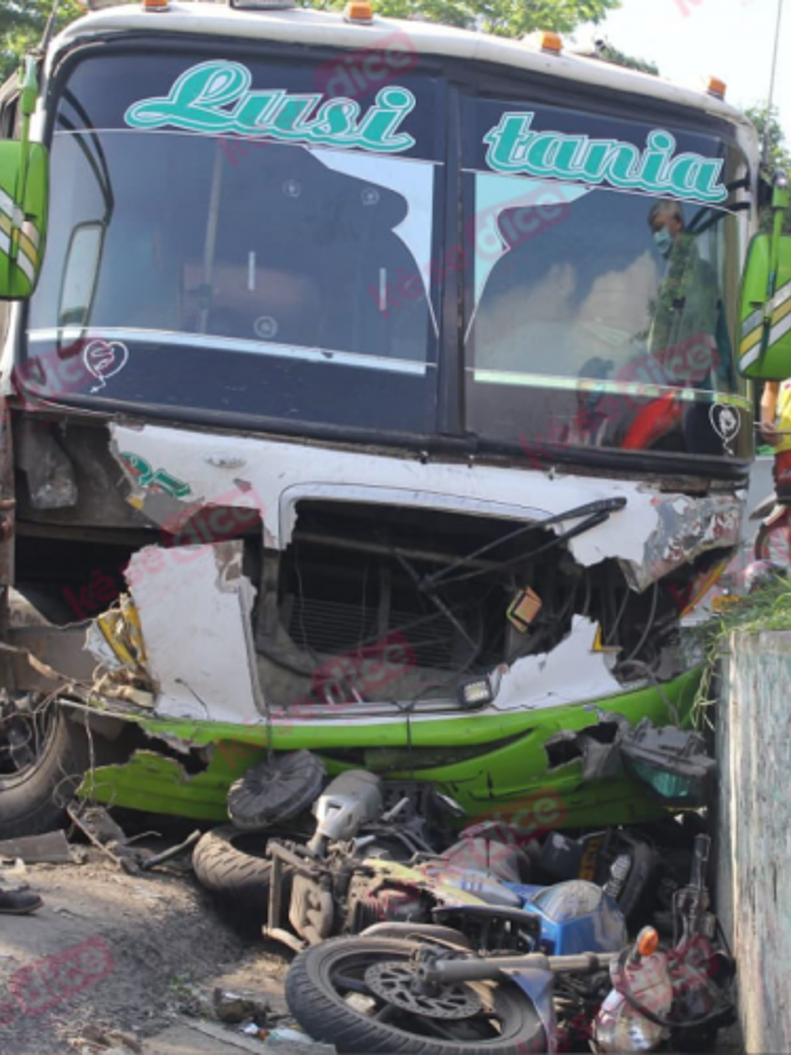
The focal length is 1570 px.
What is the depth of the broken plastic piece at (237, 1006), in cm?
434.4
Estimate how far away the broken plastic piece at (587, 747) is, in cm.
534.4
